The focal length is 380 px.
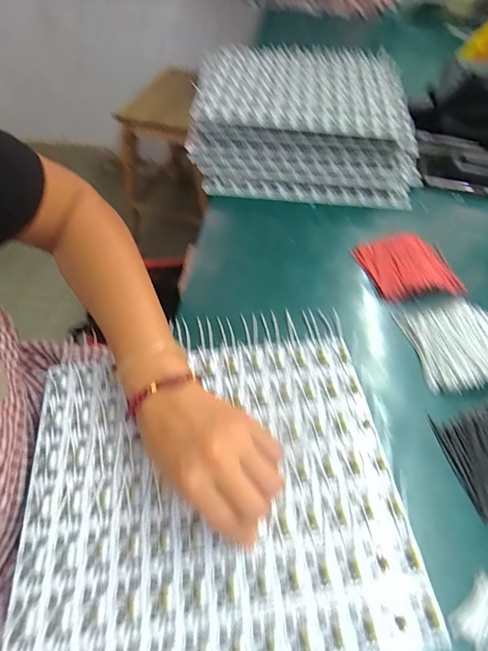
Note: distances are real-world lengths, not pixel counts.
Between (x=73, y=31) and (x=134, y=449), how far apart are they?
1.729 m

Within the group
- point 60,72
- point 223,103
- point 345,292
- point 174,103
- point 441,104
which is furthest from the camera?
point 60,72

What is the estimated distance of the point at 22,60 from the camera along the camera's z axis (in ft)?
4.993

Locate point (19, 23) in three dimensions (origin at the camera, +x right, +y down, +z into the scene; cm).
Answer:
(-85.8, -115.5, 144.8)

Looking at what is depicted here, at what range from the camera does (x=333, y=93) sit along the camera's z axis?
55.2cm

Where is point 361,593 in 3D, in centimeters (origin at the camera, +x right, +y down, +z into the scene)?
(8.4, 19.0, 26.9)

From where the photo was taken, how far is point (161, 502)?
0.972 feet

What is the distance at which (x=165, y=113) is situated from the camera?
4.597 ft

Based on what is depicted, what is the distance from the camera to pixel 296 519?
29.4 centimetres

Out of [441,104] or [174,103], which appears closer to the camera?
[441,104]

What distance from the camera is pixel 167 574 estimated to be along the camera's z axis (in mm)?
271

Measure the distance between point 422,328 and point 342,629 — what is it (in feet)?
0.897

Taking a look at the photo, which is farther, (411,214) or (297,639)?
(411,214)

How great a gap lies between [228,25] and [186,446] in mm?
1181

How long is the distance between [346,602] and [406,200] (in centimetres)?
48.9

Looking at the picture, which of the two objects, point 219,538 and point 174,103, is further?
point 174,103

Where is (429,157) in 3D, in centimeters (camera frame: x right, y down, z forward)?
(29.8, -26.9, 60.8)

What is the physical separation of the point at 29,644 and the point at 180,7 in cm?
146.2

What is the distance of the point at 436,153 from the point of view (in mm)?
608

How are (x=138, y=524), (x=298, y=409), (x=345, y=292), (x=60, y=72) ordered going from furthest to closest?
(x=60, y=72)
(x=345, y=292)
(x=298, y=409)
(x=138, y=524)

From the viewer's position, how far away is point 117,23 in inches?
52.25

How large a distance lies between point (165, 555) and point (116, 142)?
1703 mm

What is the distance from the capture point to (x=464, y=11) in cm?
89.5
